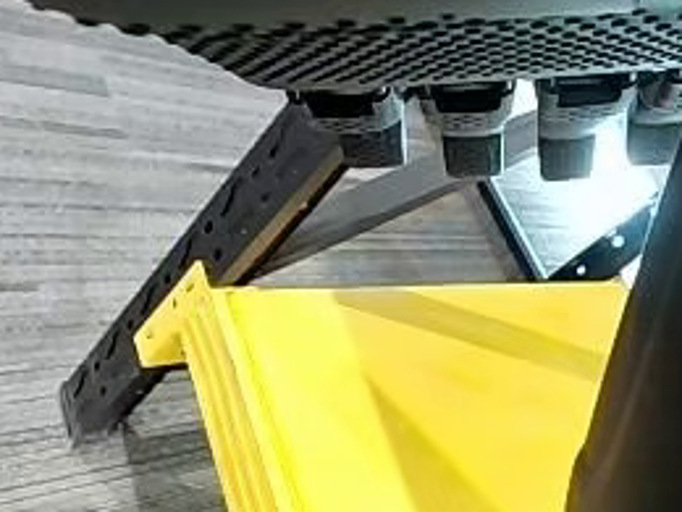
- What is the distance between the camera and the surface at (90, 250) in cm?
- 92.8 cm
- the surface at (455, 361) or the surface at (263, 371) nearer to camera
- the surface at (263, 371)
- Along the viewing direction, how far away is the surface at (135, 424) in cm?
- 85.3 cm
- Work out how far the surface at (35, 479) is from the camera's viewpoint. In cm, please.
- 78.5 cm
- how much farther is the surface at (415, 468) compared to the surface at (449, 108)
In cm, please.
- 43.2 cm
